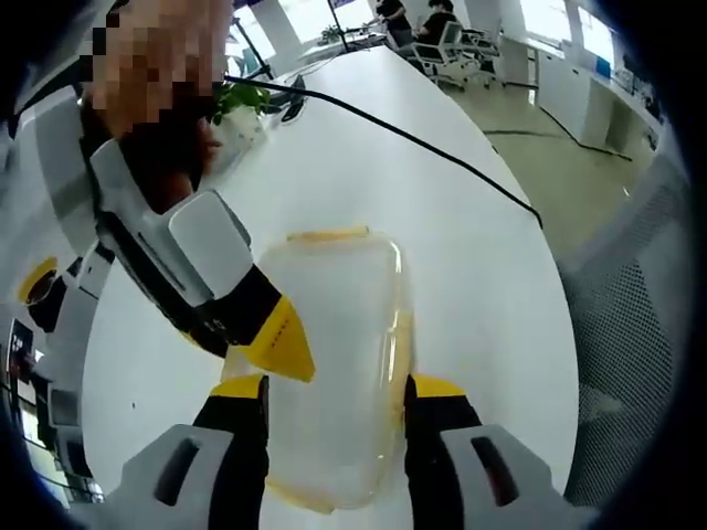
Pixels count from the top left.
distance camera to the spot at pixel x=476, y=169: 10.0 inches
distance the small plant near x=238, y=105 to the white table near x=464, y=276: 21.8 inches
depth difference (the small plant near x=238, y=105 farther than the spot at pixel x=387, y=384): 8.7 inches
